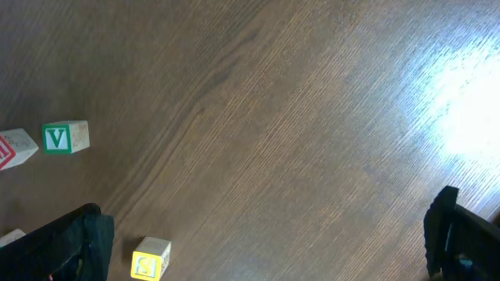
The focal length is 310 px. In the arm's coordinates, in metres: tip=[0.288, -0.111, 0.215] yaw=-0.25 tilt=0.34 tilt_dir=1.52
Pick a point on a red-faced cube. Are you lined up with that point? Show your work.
Red-faced cube: pixel (10, 146)
Where the gripper would land: (268, 124)
Gap right in the image: about -0.264 m
Gap up in the image: about -0.024 m
Image right, in the arm's axes = (cos(yaw), sin(yaw)) = (cos(-0.25), sin(-0.25)) = (0.969, -0.247)
Image up, in the arm's axes = (-sin(yaw), cos(yaw)) = (0.247, 0.969)
Move = gap right * image right + gap up * image up = -0.264 * (0.969, -0.247) + (-0.024) * (0.247, 0.969) = (-0.262, 0.042) m
New position = tip + move = (0.288, -0.111) + (-0.262, 0.042) = (0.026, -0.069) m
Length of the move = sqrt((-0.262)^2 + 0.042^2) = 0.265 m
Lined up (within 0.02 m)? 0.265 >= 0.02, so no
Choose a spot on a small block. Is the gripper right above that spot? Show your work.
Small block: pixel (153, 252)
Where the gripper would land: (268, 124)
Gap right in the image: about -0.117 m
Gap up in the image: about -0.134 m
Image right, in the arm's axes = (cos(yaw), sin(yaw)) = (cos(-0.25), sin(-0.25)) = (0.969, -0.247)
Image up, in the arm's axes = (-sin(yaw), cos(yaw)) = (0.247, 0.969)
Move = gap right * image right + gap up * image up = -0.117 * (0.969, -0.247) + (-0.134) * (0.247, 0.969) = (-0.146, -0.101) m
New position = tip + move = (0.288, -0.111) + (-0.146, -0.101) = (0.142, -0.212) m
Length of the move = sqrt((-0.146)^2 + (-0.101)^2) = 0.178 m
Lined up (within 0.02 m)? 0.178 >= 0.02, so no
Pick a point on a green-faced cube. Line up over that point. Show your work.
Green-faced cube: pixel (65, 134)
Where the gripper would land: (268, 124)
Gap right in the image: about -0.204 m
Gap up in the image: about -0.011 m
Image right, in the arm's axes = (cos(yaw), sin(yaw)) = (cos(-0.25), sin(-0.25)) = (0.969, -0.247)
Image up, in the arm's axes = (-sin(yaw), cos(yaw)) = (0.247, 0.969)
Move = gap right * image right + gap up * image up = -0.204 * (0.969, -0.247) + (-0.011) * (0.247, 0.969) = (-0.200, 0.040) m
New position = tip + move = (0.288, -0.111) + (-0.200, 0.040) = (0.088, -0.071) m
Length of the move = sqrt((-0.200)^2 + 0.040^2) = 0.204 m
Lined up before the move (within 0.02 m)? 0.204 >= 0.02, so no
